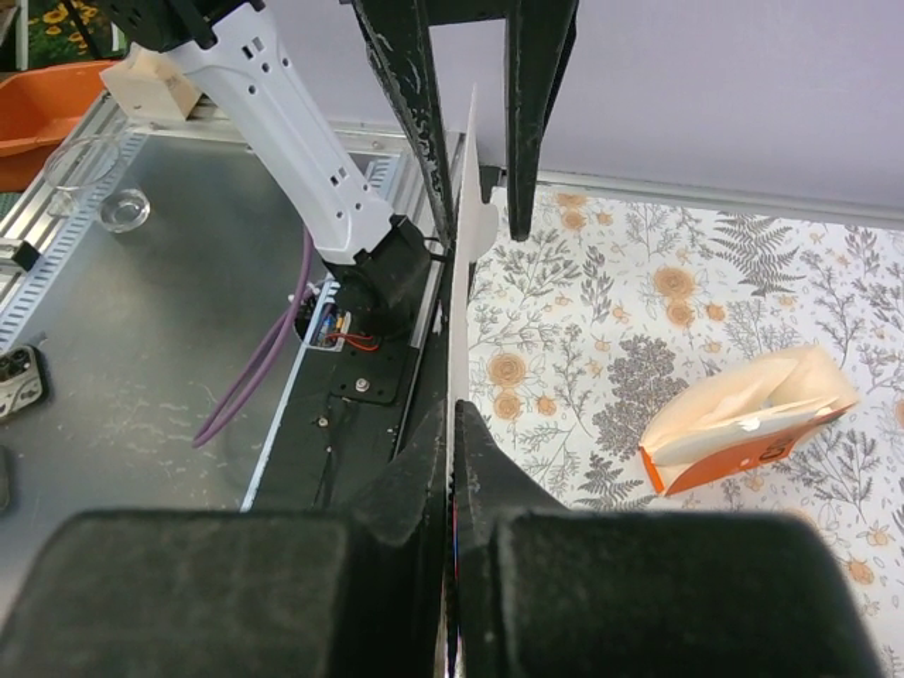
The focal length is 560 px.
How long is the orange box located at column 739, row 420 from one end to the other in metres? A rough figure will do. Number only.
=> 0.18
